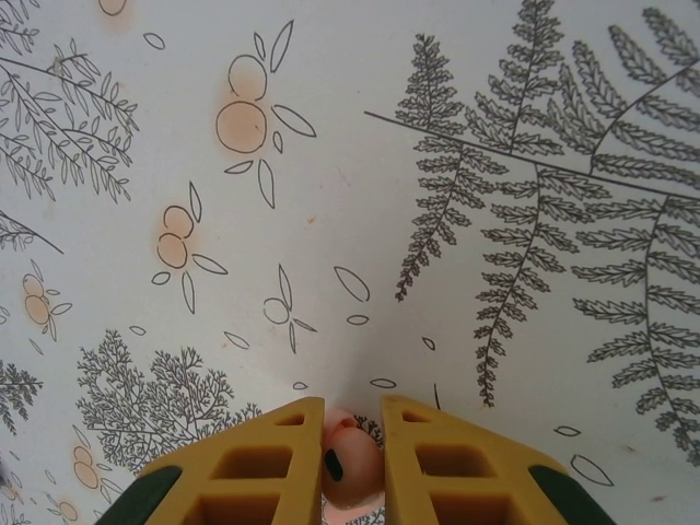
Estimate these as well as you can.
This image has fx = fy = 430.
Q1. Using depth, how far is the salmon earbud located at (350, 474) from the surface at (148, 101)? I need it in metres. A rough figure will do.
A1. about 0.09 metres

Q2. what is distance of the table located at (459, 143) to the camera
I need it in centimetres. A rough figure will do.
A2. about 8 centimetres

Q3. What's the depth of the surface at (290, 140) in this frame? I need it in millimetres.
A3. about 89 millimetres

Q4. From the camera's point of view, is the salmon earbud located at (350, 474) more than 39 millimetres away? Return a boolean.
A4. true

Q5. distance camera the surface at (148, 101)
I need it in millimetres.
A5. about 99 millimetres

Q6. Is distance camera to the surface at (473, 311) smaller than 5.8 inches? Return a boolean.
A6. true

